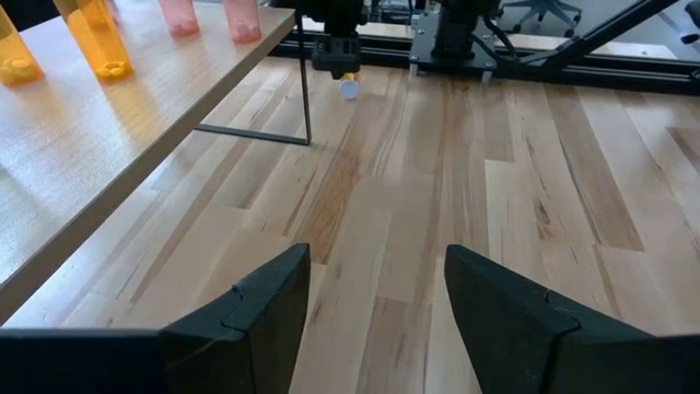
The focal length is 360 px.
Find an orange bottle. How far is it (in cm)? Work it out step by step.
Position in the image: (101, 56)
Edges: (78, 45), (114, 25)
Span in pixels = √((114 − 78)² + (45 − 25)²) = 41 px
Actual span ≈ 2.4 cm
Distance from the camera = focal length × actual span / span in pixels = 360 × 2.4 / 41 = 21.1 cm
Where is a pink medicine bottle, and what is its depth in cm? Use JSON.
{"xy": [248, 32], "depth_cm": 26.1}
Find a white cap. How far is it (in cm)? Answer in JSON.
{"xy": [348, 85], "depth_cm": 47.6}
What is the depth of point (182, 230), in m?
0.325
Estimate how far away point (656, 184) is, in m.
0.361
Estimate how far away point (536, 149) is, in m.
0.405
